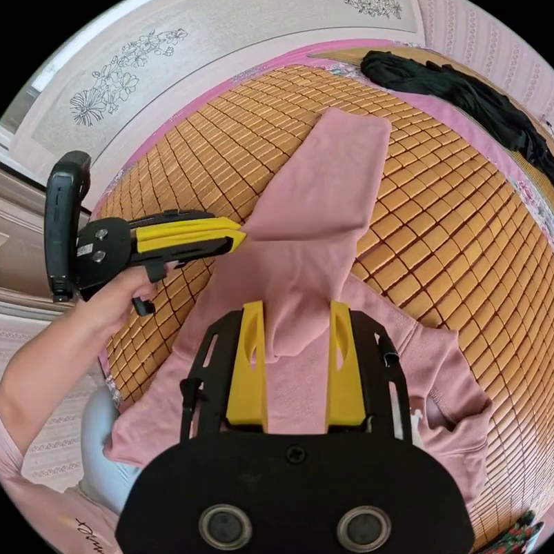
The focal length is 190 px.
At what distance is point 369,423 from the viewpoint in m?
0.047

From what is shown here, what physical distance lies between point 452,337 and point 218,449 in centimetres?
19.3

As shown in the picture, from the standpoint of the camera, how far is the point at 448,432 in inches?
3.74

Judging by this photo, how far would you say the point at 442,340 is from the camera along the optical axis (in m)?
0.125

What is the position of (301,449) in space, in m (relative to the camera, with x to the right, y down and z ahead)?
(0.006, 0.047, 0.039)

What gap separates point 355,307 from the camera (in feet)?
0.514

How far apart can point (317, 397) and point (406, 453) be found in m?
0.131

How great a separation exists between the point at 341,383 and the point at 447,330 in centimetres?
14.6

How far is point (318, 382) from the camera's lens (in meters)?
0.153

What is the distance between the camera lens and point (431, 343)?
12.9 cm

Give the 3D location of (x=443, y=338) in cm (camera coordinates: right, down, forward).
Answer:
(14.7, 5.0, 12.6)

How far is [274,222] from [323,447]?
7.47 inches

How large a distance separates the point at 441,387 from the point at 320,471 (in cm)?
16.9

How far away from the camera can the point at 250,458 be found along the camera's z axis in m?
0.038

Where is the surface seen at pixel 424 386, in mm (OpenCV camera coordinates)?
(128, 92, 119)

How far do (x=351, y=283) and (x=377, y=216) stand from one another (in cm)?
8.6

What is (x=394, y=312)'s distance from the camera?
147 mm

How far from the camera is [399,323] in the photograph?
0.143 metres
